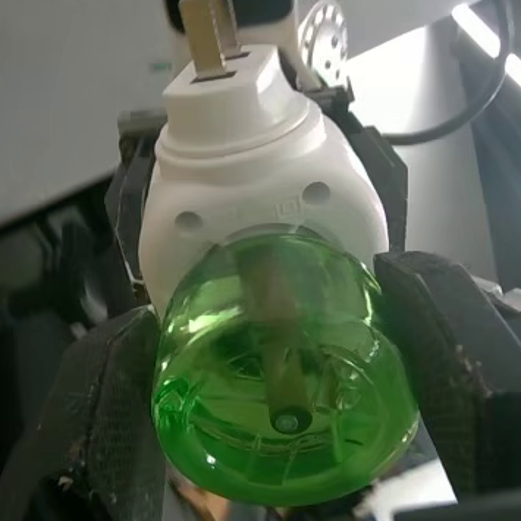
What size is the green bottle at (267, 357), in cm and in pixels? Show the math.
Physical span ≈ 4.7 cm
Endpoints: (232, 243), (312, 502)
Span in the image = √((312 - 232)² + (502 - 243)²) = 271 px
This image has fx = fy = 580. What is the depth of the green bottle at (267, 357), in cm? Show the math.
Depth = focal length · physical span / span in the image = 580 · 4.7 / 271 = 10.1 cm
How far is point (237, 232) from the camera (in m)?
0.108
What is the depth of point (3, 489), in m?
0.067
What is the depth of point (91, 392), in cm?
8.1
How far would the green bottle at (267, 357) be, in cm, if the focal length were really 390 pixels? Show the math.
Depth = focal length · physical span / span in the image = 390 · 4.7 / 271 = 6.8 cm
